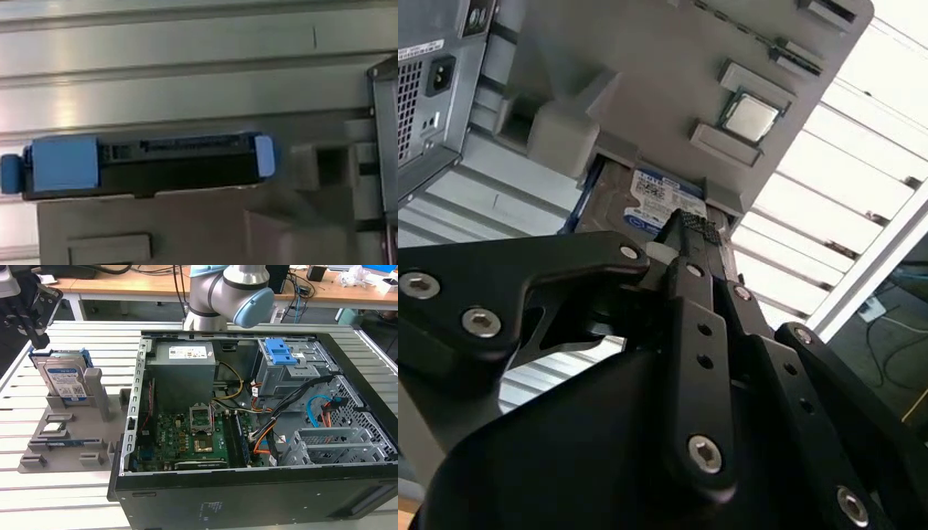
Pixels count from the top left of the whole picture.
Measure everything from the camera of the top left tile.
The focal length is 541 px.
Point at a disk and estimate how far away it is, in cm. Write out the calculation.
Location: (136, 166)
Opposite edges: (135, 140), (137, 196)
Span in the image = sqrt((137 - 135)**2 + (196 - 140)**2) = 56 px
Physical span ~ 2.3 cm
Depth = focal length * physical span / span in the image = 541 * 2.3 / 56 = 22.2 cm
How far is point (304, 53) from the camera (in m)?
0.385
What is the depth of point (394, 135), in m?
0.370
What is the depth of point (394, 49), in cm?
38.7
